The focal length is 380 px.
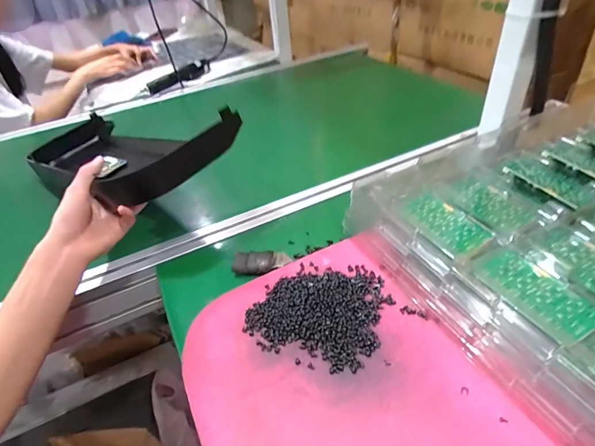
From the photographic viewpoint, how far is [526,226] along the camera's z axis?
406mm

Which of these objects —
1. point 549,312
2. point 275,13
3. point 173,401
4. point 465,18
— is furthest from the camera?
point 465,18

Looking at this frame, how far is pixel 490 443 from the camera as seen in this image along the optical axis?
30.0 cm

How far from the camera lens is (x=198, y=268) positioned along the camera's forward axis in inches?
19.10

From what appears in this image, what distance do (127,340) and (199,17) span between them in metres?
1.277

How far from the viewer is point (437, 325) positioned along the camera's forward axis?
38.8 centimetres

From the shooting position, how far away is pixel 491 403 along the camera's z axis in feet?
1.063

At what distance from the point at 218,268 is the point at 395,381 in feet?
0.809

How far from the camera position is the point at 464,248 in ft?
1.282

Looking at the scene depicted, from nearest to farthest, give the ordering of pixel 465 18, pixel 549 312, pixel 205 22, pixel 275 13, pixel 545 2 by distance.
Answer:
pixel 549 312 < pixel 545 2 < pixel 275 13 < pixel 465 18 < pixel 205 22

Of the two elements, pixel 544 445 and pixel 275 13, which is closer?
pixel 544 445

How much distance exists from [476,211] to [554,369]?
180mm

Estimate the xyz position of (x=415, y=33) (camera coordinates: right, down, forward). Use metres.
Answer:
(0.405, -0.655, 1.319)

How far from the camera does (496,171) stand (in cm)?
48.3

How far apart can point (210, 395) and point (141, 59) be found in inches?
47.92

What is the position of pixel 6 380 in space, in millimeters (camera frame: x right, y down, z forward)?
(-306, 166, 388)

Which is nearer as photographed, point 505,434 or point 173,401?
point 505,434

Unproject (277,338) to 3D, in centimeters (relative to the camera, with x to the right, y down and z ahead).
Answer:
(-2.1, 11.8, 38.5)

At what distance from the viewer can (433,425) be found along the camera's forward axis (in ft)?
1.034

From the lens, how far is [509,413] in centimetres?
31.7

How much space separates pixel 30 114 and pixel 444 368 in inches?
47.97

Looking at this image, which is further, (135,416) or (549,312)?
(135,416)

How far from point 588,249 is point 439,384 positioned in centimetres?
20.2
